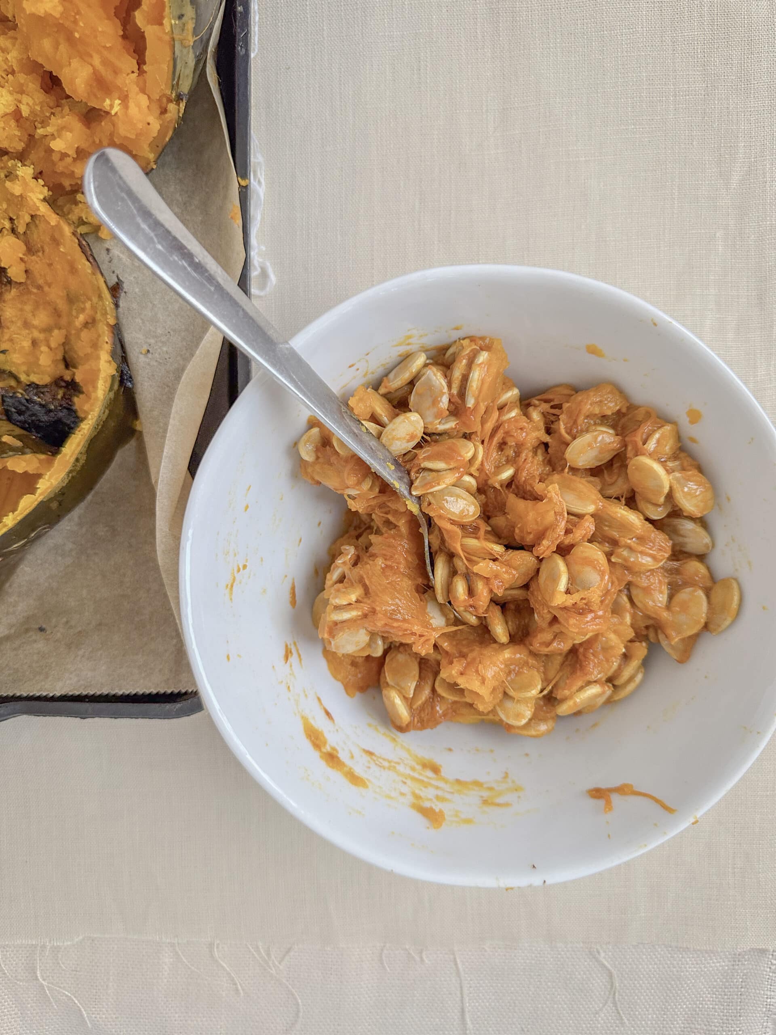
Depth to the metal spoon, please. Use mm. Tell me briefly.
About 275 millimeters.
